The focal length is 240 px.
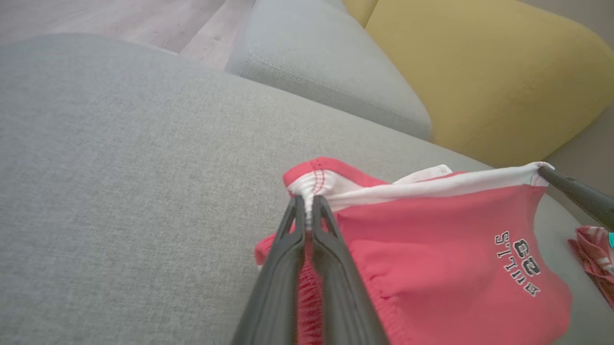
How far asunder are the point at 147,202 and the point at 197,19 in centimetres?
164.0

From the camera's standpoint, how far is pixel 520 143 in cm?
60.4

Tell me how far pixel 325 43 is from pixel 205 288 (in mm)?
679

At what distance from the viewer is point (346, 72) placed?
569 mm

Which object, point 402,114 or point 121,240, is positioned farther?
point 402,114

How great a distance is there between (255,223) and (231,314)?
0.200 feet

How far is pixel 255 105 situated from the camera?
0.284m

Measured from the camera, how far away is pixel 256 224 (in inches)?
6.78

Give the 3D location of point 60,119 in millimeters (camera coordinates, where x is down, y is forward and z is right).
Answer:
(-50, 174, -193)

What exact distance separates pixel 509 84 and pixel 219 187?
27.26 inches

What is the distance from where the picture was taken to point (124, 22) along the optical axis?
1.026 metres

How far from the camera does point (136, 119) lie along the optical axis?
0.199 m

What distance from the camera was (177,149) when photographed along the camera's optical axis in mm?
191

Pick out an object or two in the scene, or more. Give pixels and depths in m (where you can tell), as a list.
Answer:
- yellow cushion (489,76): 0.579 m
- red striped cloth (593,254)

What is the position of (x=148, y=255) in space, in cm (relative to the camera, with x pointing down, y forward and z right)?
(4.3, 13.5, -9.2)

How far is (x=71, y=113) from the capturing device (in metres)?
0.181

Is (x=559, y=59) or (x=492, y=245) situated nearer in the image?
(x=492, y=245)

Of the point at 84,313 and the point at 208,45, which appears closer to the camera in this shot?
the point at 84,313
